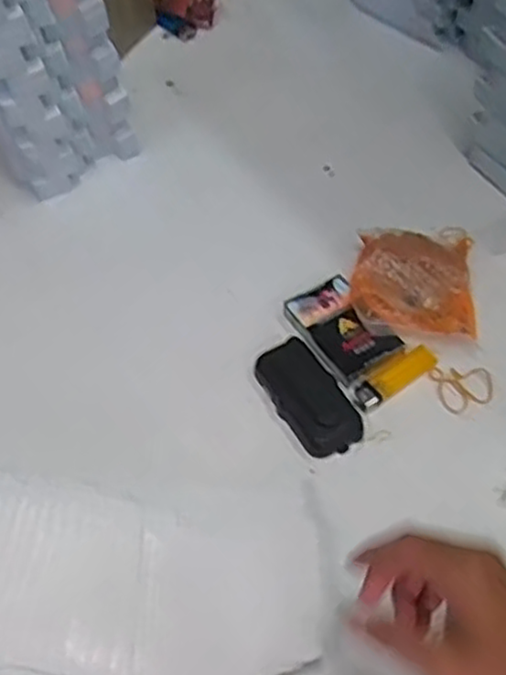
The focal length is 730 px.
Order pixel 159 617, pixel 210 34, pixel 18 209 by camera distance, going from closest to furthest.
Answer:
1. pixel 159 617
2. pixel 18 209
3. pixel 210 34

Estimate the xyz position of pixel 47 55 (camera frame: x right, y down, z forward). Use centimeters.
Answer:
(-17.6, -24.2, 66.5)

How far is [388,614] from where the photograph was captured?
1.429ft

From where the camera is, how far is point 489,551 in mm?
398

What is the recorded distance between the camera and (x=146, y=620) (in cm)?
48.4

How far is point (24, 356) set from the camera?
623 millimetres

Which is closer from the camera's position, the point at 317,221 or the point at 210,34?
the point at 317,221

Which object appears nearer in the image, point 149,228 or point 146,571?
point 146,571

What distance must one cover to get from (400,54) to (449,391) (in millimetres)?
426

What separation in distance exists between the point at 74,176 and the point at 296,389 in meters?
0.326

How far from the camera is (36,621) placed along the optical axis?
1.593 ft

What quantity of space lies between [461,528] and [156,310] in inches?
12.39

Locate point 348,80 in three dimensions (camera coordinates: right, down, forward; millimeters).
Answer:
(109, -288, 840)

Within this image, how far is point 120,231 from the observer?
0.717 metres

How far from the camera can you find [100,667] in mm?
469

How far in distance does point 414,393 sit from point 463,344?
0.215ft

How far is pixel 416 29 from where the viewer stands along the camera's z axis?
2.814ft

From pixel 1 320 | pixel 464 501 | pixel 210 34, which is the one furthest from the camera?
pixel 210 34

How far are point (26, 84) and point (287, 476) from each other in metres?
0.404

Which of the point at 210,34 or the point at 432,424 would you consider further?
the point at 210,34

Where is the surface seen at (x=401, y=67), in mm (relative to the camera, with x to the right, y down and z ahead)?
(163, -293, 809)

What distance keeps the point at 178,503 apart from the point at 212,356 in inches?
5.47

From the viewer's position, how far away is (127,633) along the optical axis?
48.0 cm
